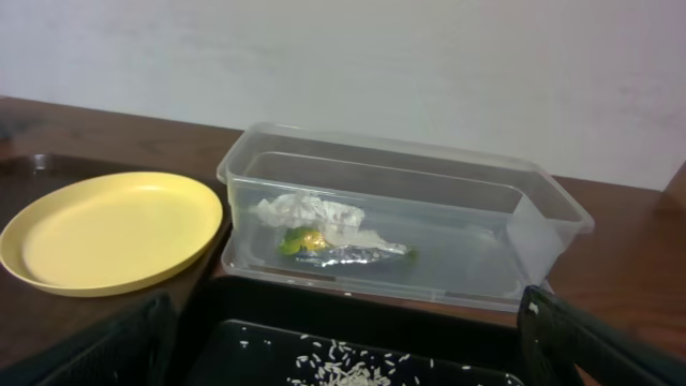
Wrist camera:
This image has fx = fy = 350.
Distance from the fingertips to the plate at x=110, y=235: thirty-four centimetres.
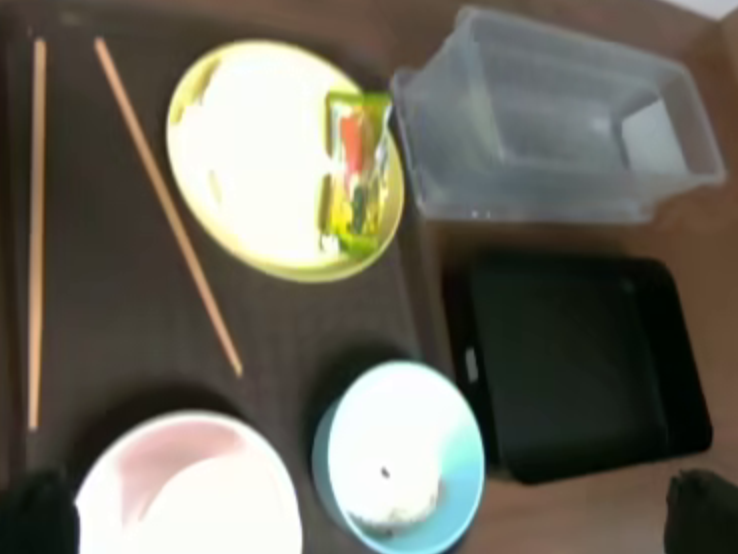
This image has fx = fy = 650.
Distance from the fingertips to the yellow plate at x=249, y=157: forty centimetres.
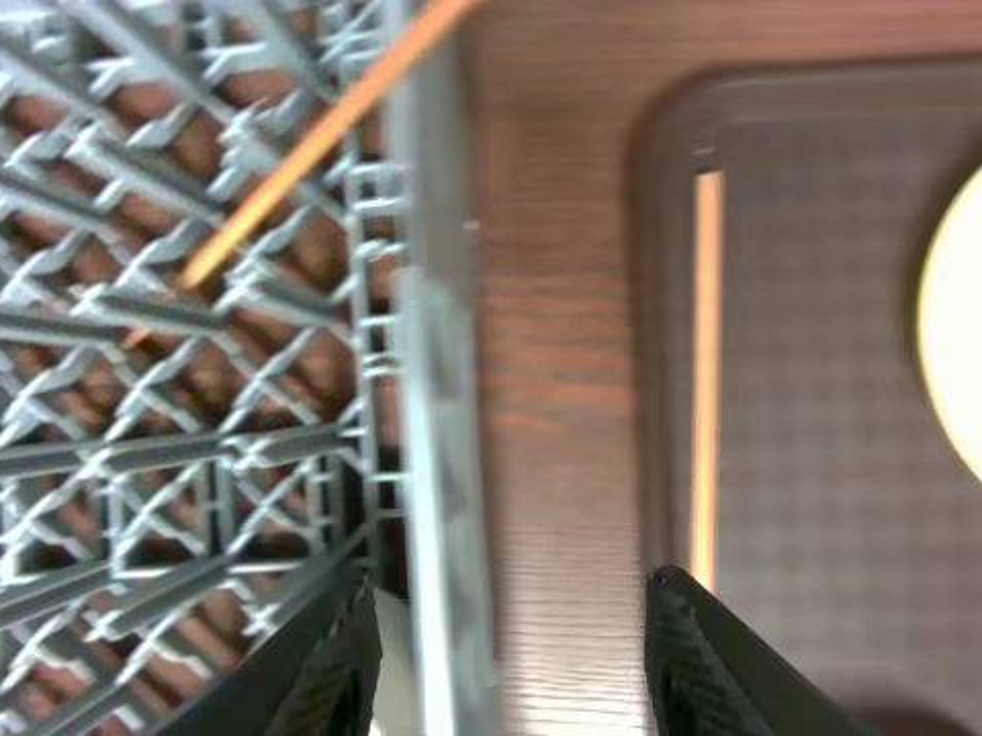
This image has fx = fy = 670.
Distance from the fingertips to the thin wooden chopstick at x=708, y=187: twenty-four centimetres.
